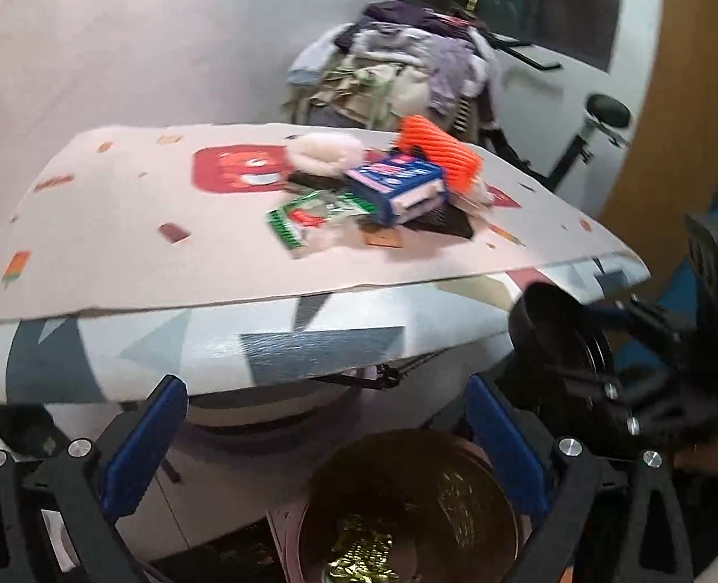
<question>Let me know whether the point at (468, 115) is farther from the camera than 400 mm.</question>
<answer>Yes</answer>
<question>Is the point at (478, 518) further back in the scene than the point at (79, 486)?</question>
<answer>Yes</answer>
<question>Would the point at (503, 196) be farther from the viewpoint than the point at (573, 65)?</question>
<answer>No</answer>
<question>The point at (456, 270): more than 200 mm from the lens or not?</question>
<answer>Yes</answer>
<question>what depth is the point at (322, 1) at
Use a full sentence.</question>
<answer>From the look of it, the point at (322, 1) is 999 mm from the camera.</answer>
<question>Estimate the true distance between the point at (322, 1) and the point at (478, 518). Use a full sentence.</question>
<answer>The direct distance between the point at (322, 1) and the point at (478, 518) works out to 1597 mm.</answer>
